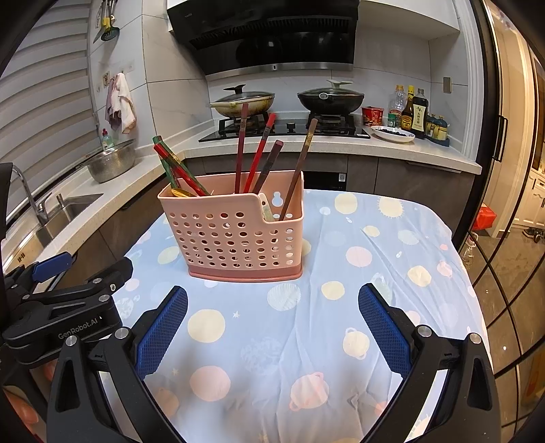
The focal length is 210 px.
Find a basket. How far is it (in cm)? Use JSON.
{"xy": [224, 237], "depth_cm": 26.4}
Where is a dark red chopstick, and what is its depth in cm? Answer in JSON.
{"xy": [273, 116], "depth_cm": 24.8}
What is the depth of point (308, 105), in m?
0.845
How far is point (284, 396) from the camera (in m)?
0.173
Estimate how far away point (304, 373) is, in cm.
19.5
